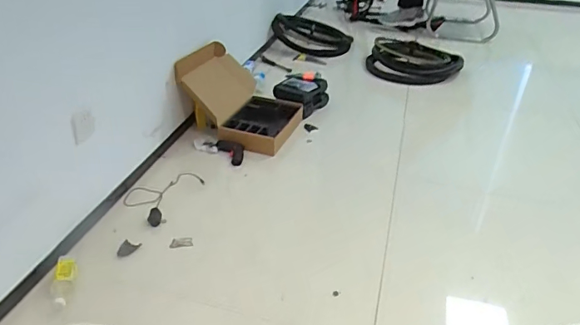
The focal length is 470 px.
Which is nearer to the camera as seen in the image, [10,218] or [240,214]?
[10,218]

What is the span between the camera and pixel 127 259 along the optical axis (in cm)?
141.0

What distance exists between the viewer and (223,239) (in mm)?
1542

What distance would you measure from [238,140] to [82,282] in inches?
33.36

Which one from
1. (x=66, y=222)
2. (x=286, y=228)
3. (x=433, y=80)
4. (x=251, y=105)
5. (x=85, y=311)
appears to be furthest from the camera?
(x=433, y=80)

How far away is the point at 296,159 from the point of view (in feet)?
6.479

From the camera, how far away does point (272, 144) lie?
1.958 m

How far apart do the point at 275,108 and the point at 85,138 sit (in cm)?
98.5

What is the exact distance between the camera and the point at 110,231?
4.888 feet

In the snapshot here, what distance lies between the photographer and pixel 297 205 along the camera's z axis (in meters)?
1.717

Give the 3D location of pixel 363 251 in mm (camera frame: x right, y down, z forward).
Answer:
(224, 273, 1456)

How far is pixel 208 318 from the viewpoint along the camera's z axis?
4.186ft

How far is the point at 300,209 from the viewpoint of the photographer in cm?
169.0

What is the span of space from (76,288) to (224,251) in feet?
1.449

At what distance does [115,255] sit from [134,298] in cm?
18.0

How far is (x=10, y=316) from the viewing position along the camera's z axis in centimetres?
117.4

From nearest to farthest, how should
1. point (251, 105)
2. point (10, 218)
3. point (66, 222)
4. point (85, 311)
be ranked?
point (10, 218)
point (85, 311)
point (66, 222)
point (251, 105)

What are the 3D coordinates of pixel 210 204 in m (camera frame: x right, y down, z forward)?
(-0.292, 0.152, 1.707)

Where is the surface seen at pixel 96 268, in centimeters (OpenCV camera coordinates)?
(-56.4, 31.0, 134.9)

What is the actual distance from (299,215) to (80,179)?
2.413 ft

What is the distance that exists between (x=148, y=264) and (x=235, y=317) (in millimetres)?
320

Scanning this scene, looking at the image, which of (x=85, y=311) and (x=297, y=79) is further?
(x=297, y=79)

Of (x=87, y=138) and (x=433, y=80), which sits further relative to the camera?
(x=433, y=80)
